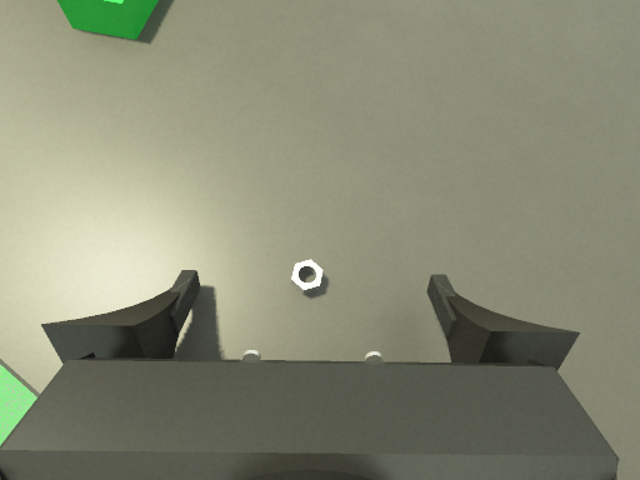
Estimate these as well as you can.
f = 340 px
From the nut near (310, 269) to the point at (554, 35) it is 27.7 centimetres.
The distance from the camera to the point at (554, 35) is 26.3 centimetres.
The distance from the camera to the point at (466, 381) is 8.3 centimetres.
